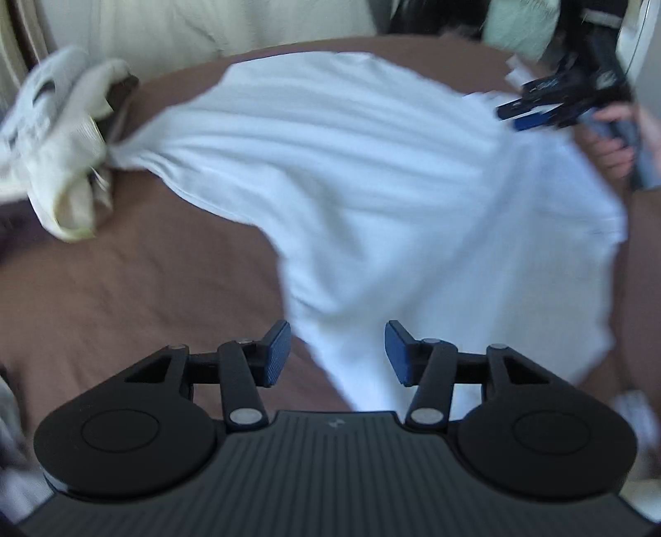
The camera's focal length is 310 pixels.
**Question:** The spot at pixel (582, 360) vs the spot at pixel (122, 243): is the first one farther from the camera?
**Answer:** No.

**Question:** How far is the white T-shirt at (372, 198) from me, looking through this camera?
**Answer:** The white T-shirt at (372, 198) sits about 30.4 cm away.

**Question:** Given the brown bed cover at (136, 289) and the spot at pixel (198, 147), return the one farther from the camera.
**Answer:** The spot at pixel (198, 147) is deeper.

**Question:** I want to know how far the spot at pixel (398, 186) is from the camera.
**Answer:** The depth is 31.3 cm.

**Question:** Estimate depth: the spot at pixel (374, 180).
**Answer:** Estimated at 31.8 cm.

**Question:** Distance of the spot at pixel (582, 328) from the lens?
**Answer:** 22.4 cm.

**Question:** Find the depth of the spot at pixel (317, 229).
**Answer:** It's about 28.5 cm away.

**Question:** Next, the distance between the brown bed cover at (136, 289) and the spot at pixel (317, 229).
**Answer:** My estimate is 18.8 cm.

